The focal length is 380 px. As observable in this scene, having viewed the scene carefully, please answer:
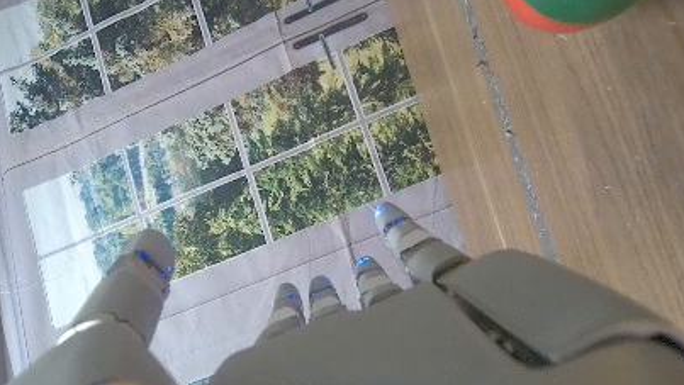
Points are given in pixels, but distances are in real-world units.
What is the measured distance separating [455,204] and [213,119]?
405 mm

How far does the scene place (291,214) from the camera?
59.8cm

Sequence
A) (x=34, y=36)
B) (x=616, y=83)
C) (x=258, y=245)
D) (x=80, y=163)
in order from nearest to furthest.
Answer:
(x=616, y=83) → (x=258, y=245) → (x=80, y=163) → (x=34, y=36)

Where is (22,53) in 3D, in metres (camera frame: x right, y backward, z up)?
(-0.595, -0.687, 0.237)

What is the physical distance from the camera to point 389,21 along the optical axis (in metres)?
0.632

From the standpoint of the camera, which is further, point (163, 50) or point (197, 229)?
point (163, 50)

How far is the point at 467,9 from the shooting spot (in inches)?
13.71

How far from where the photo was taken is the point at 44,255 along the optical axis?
2.008 feet

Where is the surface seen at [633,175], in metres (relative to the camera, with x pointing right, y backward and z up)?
(0.147, -0.206, 0.007)

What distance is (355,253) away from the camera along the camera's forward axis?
58.3 centimetres

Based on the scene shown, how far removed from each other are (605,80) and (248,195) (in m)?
0.493

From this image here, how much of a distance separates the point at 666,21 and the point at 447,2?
0.245m

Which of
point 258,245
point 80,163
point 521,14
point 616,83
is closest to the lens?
point 521,14

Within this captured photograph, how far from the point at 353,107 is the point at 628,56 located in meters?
0.448

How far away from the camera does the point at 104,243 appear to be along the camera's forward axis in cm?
60.9

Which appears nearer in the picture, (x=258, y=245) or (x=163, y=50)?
(x=258, y=245)

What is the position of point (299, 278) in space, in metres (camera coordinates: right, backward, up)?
(-0.068, -0.579, -0.125)

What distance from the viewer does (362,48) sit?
0.630 meters

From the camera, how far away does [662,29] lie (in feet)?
0.558

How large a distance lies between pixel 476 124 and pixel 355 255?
26.4cm

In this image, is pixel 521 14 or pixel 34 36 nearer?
pixel 521 14

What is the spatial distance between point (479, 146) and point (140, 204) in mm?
528

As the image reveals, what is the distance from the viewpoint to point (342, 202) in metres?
0.597
